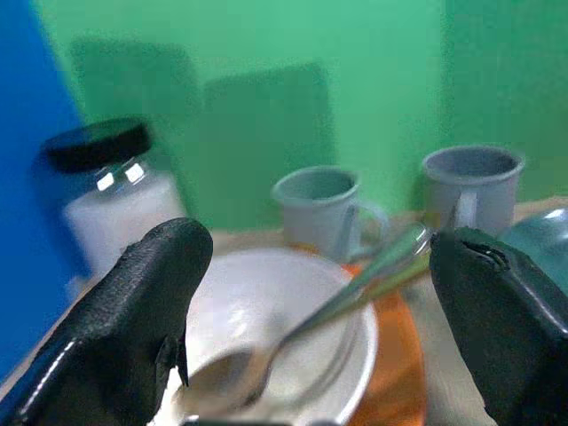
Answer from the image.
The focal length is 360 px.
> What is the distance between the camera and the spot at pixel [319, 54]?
roughly 13.8 in
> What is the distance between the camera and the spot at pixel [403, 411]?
roughly 8.1 in
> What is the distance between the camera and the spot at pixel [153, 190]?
roughly 14.1 in
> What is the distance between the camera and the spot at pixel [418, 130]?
roughly 14.9 in
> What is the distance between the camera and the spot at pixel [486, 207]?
roughly 12.2 in
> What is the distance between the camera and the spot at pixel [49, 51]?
roughly 14.3 in
